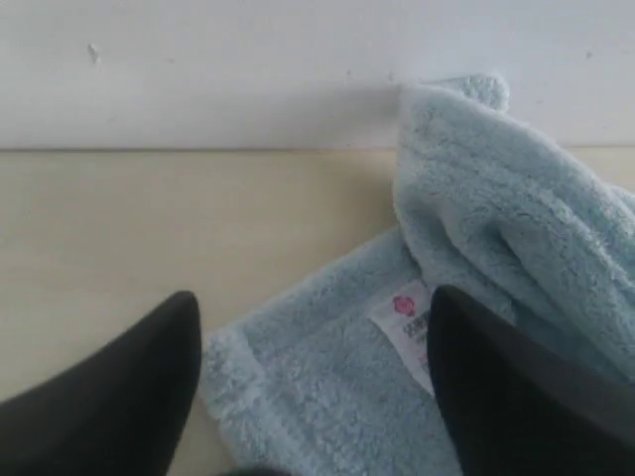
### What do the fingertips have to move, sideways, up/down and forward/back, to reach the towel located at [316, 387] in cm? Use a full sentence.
For the jaws to reach the towel, they need to travel 0.2cm left, 3.8cm down and 3.1cm forward.

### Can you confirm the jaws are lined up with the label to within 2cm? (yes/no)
no

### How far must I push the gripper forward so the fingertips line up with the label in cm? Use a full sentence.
The label lies ahead of the gripper tips, along the gripper axis, by 5.6cm.

